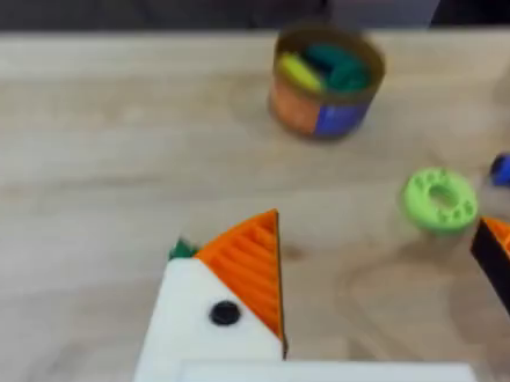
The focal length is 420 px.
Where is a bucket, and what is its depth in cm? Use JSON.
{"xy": [322, 114], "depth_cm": 50.4}
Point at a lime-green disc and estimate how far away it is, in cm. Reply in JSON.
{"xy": [438, 196], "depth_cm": 53.3}
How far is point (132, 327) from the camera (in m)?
0.403
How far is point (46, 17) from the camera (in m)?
2.017
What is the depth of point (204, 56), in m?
0.629
